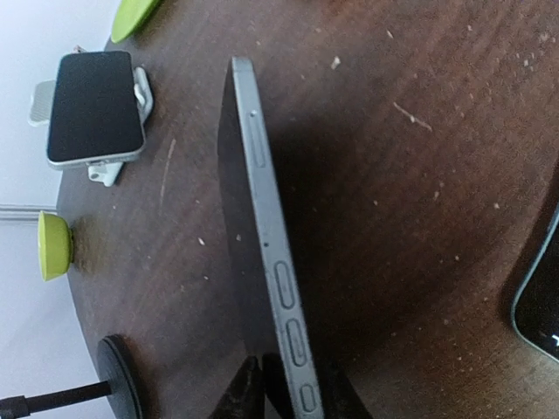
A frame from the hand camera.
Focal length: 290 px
1. Determine whether point <410, 235> is positioned farther from the camera than the grey-blue phone located at <262, 236>.
yes
2. Looking at this photo, would you say point <337, 48> is nearer to the camera than point <440, 257>?
no
3. Please report the distance between the lens and point <355, 67>.
11.2 cm
4. What's the camera depth reading for point <390, 156>?
10.4 cm
5. Of the two, point <441, 91> and point <102, 209>, which is closest to the camera?
point <441, 91>
6. Report the point-to-point distance between the grey-blue phone located at <262, 236> and point <102, 209>.
29.4 cm
